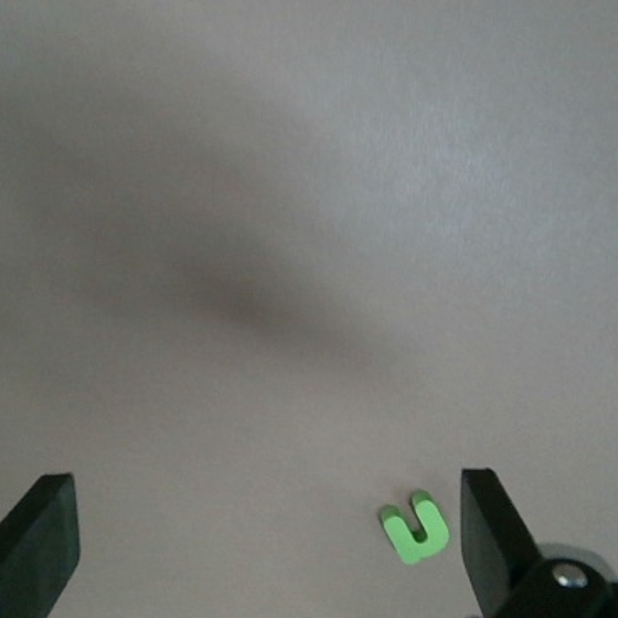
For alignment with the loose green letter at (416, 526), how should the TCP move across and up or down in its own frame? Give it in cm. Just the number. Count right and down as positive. [5.5, 7.1]
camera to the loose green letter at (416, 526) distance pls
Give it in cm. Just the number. 27.3
